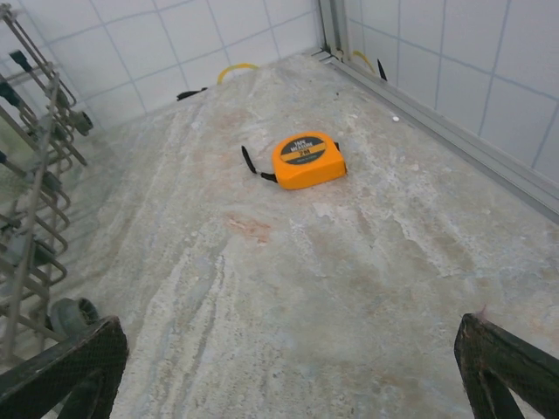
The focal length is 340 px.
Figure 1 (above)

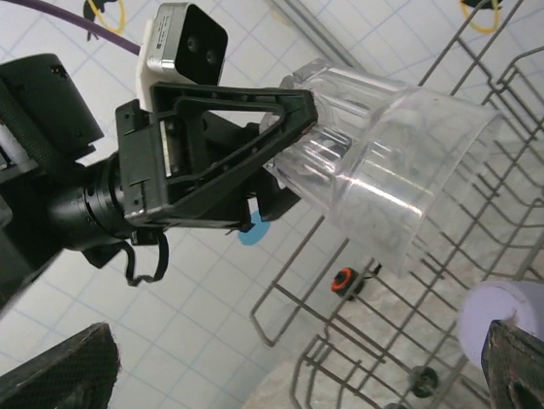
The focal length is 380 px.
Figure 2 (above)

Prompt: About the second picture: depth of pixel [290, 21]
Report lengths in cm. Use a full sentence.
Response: The distance between the camera and pixel [290, 21] comes out to 74.8 centimetres.

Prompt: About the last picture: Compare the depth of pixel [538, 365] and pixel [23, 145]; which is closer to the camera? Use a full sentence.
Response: Of pixel [538, 365] and pixel [23, 145], nearest the camera position is pixel [538, 365].

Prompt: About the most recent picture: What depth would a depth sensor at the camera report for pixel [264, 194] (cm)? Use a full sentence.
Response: The distance between the camera and pixel [264, 194] comes out to 25.0 centimetres.

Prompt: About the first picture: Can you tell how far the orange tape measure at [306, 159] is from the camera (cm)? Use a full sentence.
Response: The depth of the orange tape measure at [306, 159] is 29.6 centimetres.

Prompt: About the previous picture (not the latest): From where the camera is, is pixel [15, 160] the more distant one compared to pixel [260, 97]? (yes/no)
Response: No.

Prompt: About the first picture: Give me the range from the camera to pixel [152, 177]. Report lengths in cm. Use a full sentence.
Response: Seen from the camera, pixel [152, 177] lies at a depth of 37.1 centimetres.

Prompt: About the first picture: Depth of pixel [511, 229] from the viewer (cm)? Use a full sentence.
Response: The z-distance from the camera to pixel [511, 229] is 22.6 centimetres.

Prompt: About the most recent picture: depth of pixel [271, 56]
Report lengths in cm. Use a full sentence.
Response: From the look of it, pixel [271, 56] is 75.1 centimetres from the camera.

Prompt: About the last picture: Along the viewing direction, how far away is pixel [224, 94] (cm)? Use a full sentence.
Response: Seen from the camera, pixel [224, 94] lies at a depth of 18.0 centimetres.

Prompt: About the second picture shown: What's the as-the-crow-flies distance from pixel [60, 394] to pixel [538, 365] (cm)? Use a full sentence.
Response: The distance of pixel [60, 394] from pixel [538, 365] is about 9.4 centimetres.

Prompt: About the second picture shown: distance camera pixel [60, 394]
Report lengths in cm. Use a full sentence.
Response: From where the picture was taken, pixel [60, 394] is about 7.6 centimetres away.

